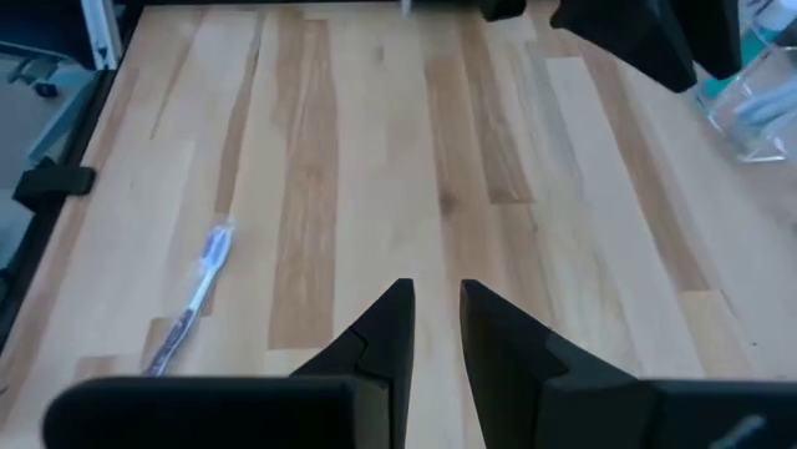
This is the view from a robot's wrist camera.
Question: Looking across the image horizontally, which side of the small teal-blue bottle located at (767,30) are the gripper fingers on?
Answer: Left.

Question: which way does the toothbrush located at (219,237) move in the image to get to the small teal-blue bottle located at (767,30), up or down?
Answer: Up.

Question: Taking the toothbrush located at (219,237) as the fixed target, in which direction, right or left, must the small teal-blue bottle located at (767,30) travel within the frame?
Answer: Left.

